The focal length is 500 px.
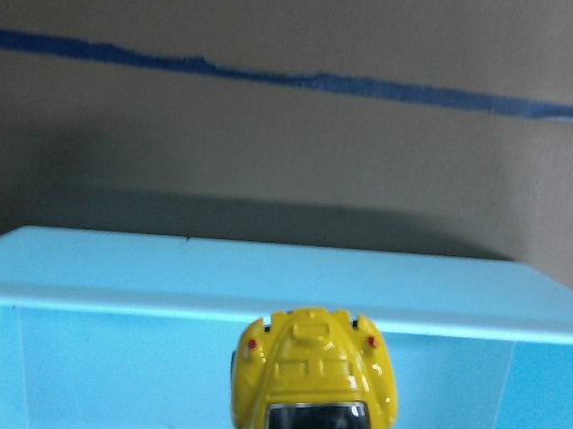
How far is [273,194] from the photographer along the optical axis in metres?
0.279

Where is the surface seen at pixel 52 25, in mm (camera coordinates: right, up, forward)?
(-121, 98, 251)

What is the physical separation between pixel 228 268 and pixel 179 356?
10.1 cm

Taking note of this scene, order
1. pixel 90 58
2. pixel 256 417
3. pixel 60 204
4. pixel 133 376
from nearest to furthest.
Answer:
1. pixel 256 417
2. pixel 90 58
3. pixel 60 204
4. pixel 133 376

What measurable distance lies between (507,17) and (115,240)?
0.236 meters

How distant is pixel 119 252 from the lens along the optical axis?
243 mm

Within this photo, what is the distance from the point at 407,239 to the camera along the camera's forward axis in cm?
29.0

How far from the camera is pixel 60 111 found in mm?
262

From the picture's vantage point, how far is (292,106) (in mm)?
266

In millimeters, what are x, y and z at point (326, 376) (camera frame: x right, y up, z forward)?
(10, -41, 127)

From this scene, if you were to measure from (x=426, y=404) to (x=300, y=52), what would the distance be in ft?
0.755

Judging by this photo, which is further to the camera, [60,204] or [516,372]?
[516,372]

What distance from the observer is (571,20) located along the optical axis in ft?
0.855

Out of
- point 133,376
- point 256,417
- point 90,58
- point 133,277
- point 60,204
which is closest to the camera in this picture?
point 256,417

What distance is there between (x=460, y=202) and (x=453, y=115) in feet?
0.162

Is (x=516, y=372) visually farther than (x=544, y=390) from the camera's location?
Yes

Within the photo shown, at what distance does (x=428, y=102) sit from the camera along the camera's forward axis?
0.269 metres

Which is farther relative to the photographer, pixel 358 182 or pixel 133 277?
pixel 358 182

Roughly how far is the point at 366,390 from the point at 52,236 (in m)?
0.199

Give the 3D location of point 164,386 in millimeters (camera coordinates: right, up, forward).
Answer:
(-77, -108, 310)

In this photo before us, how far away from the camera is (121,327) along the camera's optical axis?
0.976 ft

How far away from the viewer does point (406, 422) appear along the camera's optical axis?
0.323 metres

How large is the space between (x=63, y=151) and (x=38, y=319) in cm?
10.4
